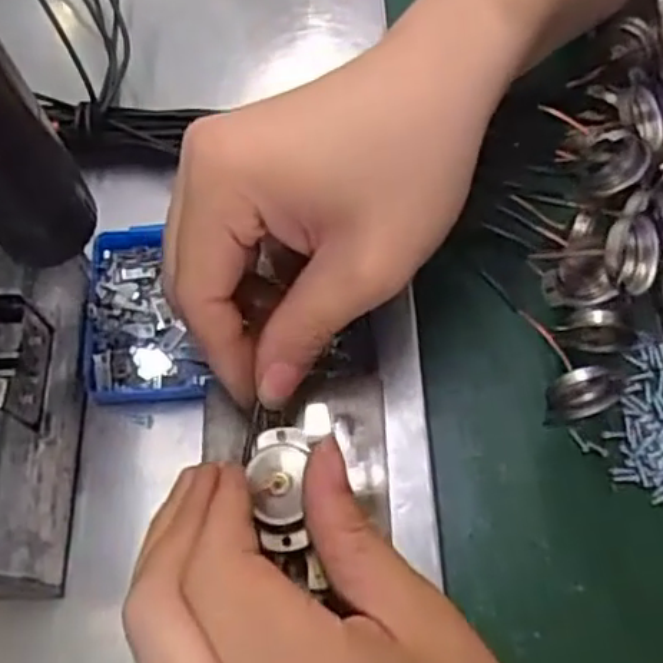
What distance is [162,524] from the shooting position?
252 mm

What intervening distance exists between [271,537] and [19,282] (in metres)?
0.11

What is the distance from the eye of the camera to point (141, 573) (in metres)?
0.23

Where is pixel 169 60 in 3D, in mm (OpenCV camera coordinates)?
(-86, -143, 415)

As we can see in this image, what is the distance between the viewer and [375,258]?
0.824 ft

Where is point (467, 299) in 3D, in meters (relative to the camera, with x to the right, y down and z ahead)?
(0.055, -0.015, 0.348)

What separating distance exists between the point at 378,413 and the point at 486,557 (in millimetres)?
72

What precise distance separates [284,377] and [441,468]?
0.09m

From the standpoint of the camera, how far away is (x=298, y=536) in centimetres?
26.3

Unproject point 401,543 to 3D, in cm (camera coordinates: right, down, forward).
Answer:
(2.4, 7.3, 31.3)

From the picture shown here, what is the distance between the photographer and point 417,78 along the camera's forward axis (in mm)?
253

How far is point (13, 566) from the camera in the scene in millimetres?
263

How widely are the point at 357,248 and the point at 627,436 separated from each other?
15.6 cm

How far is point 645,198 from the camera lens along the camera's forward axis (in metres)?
0.29

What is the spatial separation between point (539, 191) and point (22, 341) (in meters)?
0.20

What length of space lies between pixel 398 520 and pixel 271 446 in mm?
72

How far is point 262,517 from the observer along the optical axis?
0.26 metres

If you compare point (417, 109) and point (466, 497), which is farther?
point (466, 497)

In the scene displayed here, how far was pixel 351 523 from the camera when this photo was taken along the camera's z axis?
249 millimetres
